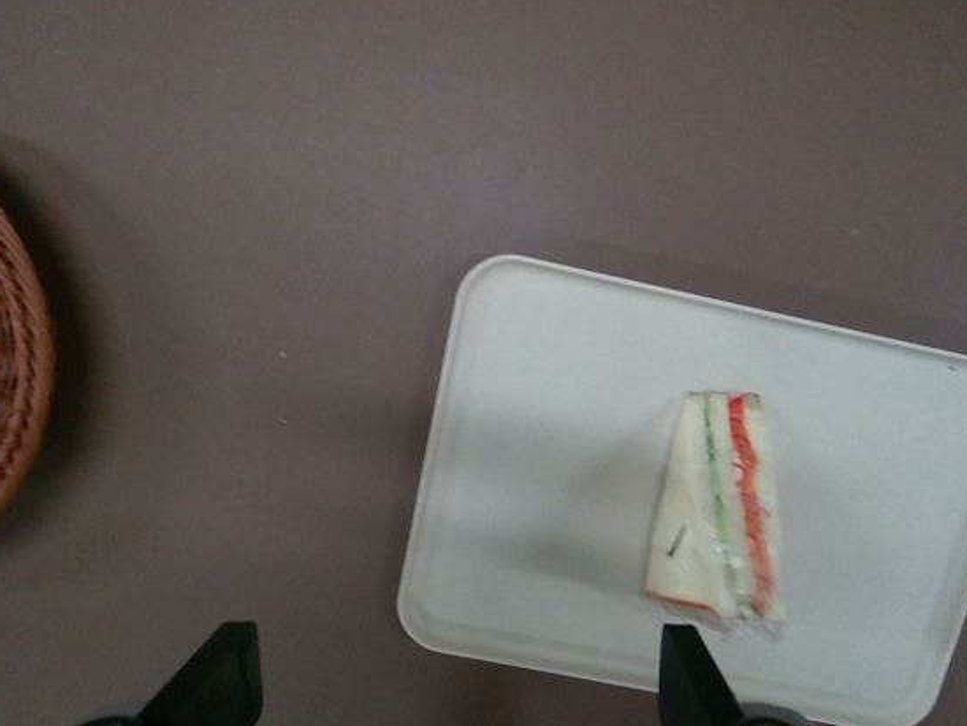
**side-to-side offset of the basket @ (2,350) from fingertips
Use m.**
Estimate: 0.298 meters to the left.

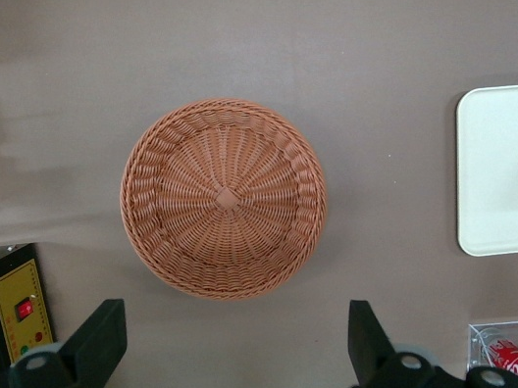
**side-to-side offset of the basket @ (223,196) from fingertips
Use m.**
Estimate: 0.055 meters to the left.

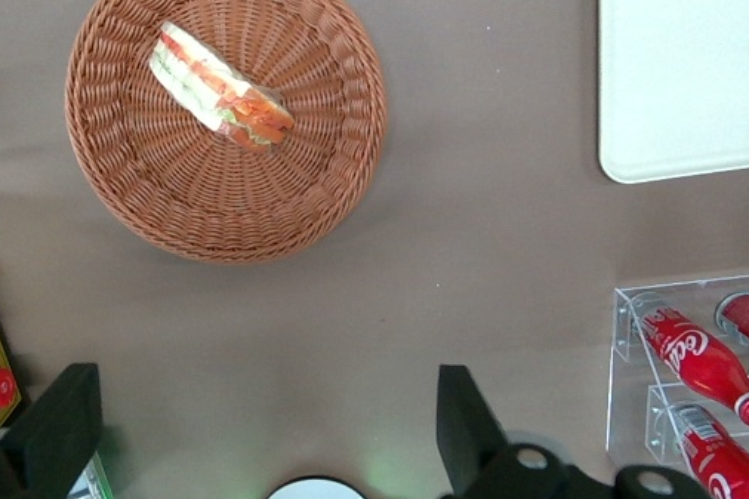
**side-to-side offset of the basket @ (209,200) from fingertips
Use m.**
Estimate: 0.095 meters to the left.

